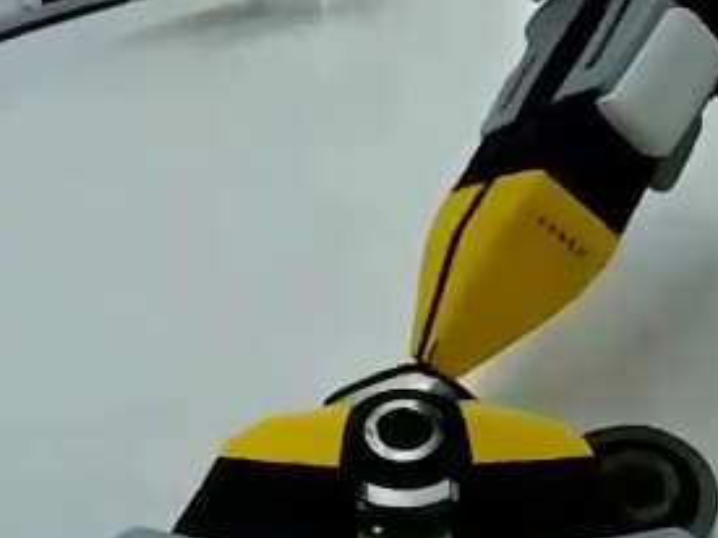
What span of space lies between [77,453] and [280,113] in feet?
0.931

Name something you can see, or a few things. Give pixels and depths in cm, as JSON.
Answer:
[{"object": "small metal wheel", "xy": [405, 468], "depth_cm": 12.4}]

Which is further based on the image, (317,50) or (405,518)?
(317,50)

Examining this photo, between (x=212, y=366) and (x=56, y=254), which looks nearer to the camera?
(x=212, y=366)

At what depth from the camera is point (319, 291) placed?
8.31 inches

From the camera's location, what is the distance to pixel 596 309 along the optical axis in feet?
0.613

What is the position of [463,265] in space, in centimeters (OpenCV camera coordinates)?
(2.2, -0.1, 11.8)

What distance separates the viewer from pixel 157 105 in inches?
16.28

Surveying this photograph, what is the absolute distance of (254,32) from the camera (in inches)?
25.13

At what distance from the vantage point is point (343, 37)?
1.880 ft

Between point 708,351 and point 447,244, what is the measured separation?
106mm

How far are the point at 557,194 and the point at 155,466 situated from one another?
0.427 feet

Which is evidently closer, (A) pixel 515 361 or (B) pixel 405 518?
(B) pixel 405 518

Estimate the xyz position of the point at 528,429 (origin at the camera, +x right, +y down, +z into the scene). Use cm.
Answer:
(3.1, 3.1, 9.8)

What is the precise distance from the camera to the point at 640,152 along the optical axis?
4.26 inches

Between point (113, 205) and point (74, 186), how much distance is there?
48mm

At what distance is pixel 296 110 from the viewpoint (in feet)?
1.238

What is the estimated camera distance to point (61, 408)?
0.533ft
